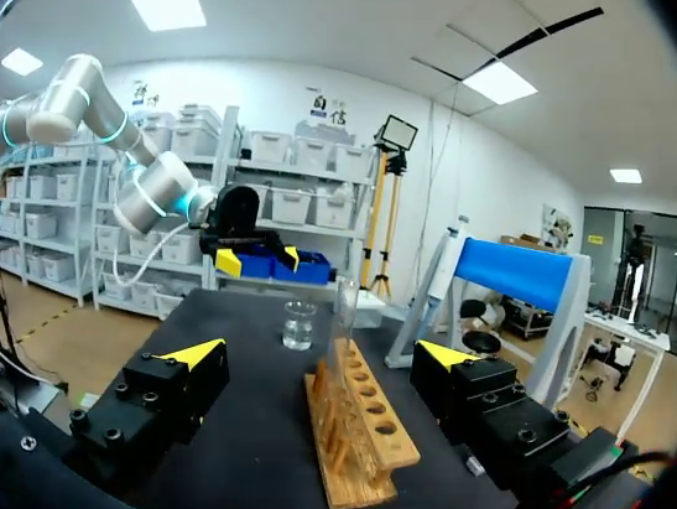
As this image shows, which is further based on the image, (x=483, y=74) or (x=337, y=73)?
(x=337, y=73)

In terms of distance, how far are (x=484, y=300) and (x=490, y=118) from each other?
7.626 feet

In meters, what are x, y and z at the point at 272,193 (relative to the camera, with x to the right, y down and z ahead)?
(-0.467, -0.436, 1.794)

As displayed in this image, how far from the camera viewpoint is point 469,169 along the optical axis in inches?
109.83

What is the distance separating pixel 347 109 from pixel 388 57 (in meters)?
0.70

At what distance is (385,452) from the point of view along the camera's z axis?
16.9 centimetres

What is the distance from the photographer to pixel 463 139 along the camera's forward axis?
8.934 ft

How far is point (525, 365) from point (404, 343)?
7.725 ft

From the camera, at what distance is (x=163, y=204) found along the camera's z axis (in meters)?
0.42

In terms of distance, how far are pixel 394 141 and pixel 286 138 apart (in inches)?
31.04

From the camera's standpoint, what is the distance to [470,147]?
2.76m

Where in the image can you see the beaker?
(298, 325)

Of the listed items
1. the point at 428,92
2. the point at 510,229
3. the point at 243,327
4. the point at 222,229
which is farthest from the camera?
the point at 510,229

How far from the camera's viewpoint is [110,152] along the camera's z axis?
143.6cm

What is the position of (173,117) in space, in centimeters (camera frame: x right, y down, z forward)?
(-131.5, -112.0, 158.7)

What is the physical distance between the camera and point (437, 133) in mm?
2623

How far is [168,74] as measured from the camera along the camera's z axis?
6.035ft

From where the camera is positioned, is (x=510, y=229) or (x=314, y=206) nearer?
(x=314, y=206)
